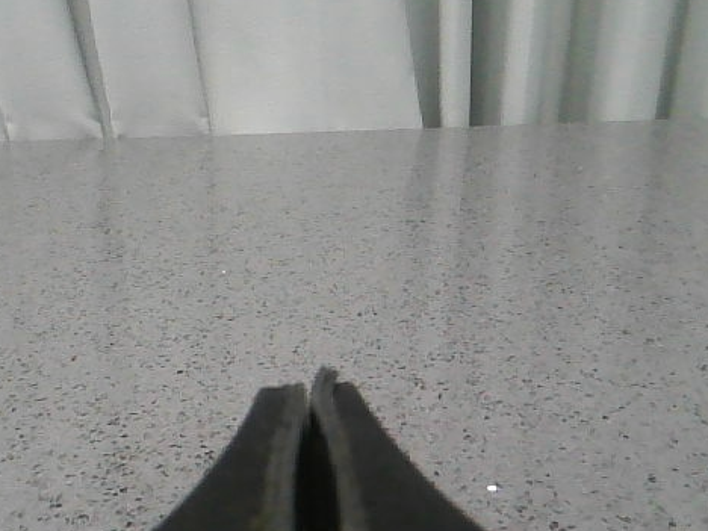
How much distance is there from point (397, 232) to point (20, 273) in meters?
0.211

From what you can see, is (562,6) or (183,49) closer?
(183,49)

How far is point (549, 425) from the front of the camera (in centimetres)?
26.5

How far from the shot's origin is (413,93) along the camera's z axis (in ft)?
2.218

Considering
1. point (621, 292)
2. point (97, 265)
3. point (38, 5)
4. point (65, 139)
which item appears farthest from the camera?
point (65, 139)

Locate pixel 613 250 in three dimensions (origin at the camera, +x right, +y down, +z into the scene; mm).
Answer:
(139, -8, 412)

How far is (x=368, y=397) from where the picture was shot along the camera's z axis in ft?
0.920

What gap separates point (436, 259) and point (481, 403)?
136 mm

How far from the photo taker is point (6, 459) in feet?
0.807

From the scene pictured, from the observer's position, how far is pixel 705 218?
0.456 m

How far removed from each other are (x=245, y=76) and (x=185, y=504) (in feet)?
2.012

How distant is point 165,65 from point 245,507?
610mm

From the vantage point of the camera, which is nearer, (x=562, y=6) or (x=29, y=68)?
(x=29, y=68)

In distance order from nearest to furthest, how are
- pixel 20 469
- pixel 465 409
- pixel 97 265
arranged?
pixel 20 469
pixel 465 409
pixel 97 265

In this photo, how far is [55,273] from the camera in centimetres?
38.9

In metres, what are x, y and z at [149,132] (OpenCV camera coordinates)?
(-0.185, -0.120, 0.660)

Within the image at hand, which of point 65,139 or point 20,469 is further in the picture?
point 65,139

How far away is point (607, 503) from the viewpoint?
23.0 cm

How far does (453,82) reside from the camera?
67.7 centimetres

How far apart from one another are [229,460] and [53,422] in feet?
0.651

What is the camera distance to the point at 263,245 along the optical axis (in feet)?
1.387

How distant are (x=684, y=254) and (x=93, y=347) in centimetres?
30.3

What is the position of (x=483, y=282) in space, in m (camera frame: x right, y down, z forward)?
(0.064, 0.008, 0.374)
